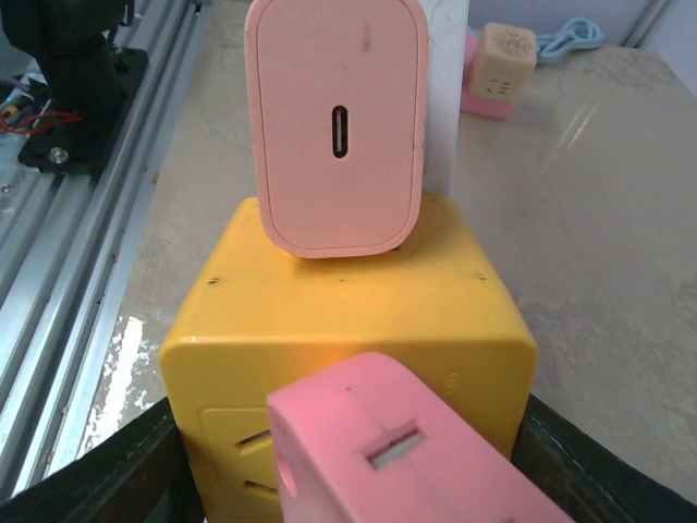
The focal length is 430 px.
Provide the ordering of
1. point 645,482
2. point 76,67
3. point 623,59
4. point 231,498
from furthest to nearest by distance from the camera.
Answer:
point 623,59 → point 76,67 → point 231,498 → point 645,482

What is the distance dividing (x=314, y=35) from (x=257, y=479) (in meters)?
0.07

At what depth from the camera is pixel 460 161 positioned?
1.519ft

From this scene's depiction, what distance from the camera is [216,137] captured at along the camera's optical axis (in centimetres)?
43.5

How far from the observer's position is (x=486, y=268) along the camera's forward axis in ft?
0.26

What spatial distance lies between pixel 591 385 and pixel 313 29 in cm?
35.6

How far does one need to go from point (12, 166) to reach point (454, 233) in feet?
1.43

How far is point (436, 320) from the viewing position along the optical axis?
2.60 inches

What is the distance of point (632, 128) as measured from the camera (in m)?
0.55

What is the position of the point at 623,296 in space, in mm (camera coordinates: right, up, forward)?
(249, -34, 384)

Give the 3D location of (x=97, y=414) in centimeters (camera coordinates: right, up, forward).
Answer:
(-16.2, -10.0, 27.1)

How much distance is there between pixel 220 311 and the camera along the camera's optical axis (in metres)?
0.07

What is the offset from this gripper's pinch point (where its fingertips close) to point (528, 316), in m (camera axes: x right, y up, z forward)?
(0.151, -0.015, 0.263)

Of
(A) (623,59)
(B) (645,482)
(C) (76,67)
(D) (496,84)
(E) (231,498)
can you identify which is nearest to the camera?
(B) (645,482)

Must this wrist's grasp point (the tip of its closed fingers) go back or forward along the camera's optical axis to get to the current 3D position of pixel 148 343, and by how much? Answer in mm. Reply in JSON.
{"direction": "forward", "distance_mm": 207}

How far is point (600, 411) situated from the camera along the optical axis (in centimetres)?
31.7

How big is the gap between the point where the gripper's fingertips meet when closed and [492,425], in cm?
3.4

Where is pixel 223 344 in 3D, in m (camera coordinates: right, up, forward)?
(-0.018, -0.013, 0.063)

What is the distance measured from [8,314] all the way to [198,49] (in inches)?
14.91

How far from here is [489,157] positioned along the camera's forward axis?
0.47m

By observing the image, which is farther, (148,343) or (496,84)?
(496,84)

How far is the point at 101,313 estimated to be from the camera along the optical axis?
32.4 cm

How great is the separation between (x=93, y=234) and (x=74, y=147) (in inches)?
3.78

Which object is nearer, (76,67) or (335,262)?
(335,262)

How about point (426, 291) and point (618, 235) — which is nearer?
point (426, 291)

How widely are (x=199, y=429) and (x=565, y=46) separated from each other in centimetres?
73.0

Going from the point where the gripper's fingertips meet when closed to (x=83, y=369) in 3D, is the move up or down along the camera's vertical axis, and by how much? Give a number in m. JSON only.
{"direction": "down", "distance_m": 0.044}
